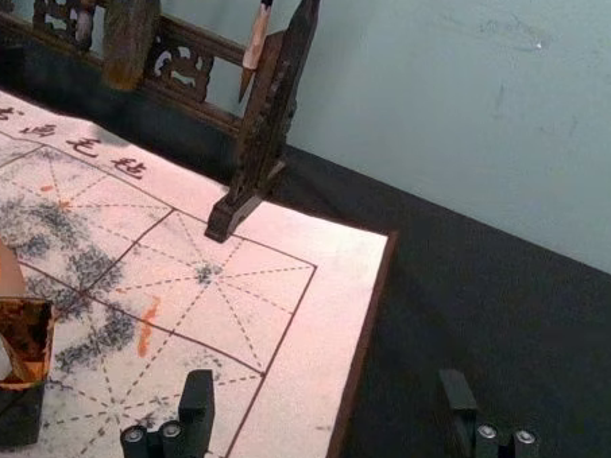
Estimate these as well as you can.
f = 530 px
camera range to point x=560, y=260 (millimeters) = 455
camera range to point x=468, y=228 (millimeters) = 451
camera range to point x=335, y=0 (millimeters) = 421
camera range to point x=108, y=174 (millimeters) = 354
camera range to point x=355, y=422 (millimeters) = 253
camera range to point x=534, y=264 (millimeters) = 435
